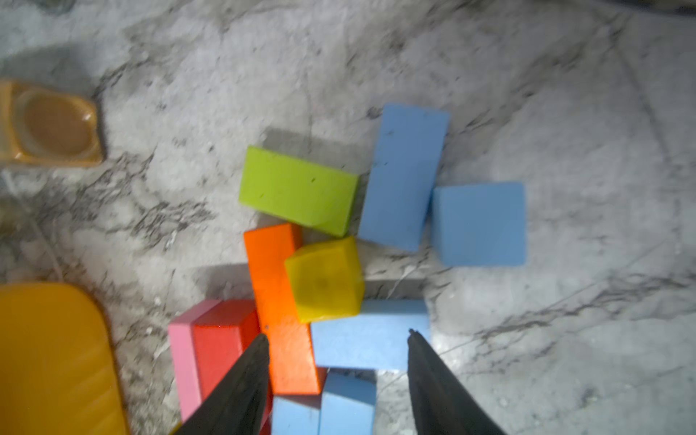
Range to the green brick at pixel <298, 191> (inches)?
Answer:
4.9
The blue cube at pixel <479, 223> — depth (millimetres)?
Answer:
94
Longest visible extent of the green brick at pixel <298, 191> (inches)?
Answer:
2.4
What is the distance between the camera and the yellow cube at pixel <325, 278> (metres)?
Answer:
0.110
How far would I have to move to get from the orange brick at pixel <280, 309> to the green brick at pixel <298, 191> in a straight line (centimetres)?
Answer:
6.1
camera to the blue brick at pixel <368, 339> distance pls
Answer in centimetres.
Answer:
12.3
